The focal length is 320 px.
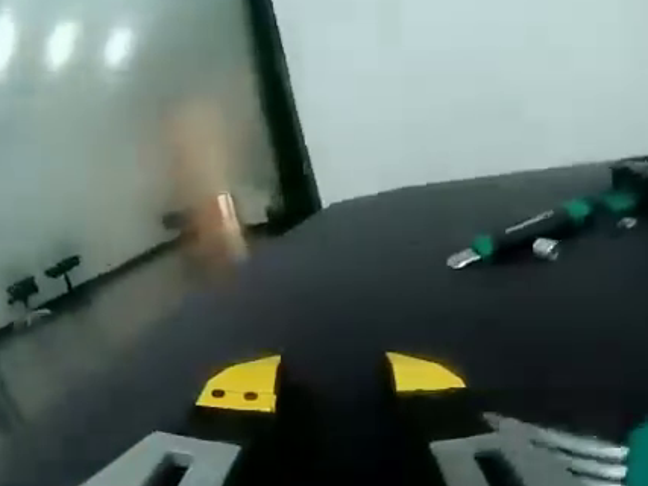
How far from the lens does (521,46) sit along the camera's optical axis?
0.411 metres

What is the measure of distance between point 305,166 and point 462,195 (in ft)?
1.095

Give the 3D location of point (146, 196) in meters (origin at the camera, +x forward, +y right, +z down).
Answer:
(0.368, -0.231, -0.056)

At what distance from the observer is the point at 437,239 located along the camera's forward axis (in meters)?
0.291

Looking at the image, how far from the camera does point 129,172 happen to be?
0.343 meters

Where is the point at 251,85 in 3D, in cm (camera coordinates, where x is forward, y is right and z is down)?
(56.0, -14.5, -30.2)

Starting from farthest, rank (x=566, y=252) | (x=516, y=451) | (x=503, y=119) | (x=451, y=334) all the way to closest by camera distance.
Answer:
1. (x=503, y=119)
2. (x=566, y=252)
3. (x=451, y=334)
4. (x=516, y=451)

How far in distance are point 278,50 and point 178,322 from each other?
56.6 cm

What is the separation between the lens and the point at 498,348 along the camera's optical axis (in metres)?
0.131

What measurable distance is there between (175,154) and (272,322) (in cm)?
31.4

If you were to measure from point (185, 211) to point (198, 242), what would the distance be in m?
0.048

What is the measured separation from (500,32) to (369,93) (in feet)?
0.924

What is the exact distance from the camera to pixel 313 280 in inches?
10.95

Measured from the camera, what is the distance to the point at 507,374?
0.114 metres

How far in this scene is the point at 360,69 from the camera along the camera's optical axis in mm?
544

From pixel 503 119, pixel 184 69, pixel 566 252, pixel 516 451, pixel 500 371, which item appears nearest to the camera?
pixel 516 451

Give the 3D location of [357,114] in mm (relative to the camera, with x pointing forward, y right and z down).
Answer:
(579, 63, -245)

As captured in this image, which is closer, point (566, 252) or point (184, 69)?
point (566, 252)

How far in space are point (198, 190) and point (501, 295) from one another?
0.421 m

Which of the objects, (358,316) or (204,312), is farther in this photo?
(204,312)

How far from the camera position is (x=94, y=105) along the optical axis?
28.6 cm

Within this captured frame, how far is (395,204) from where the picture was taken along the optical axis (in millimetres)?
478

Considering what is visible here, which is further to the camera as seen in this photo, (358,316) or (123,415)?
(358,316)
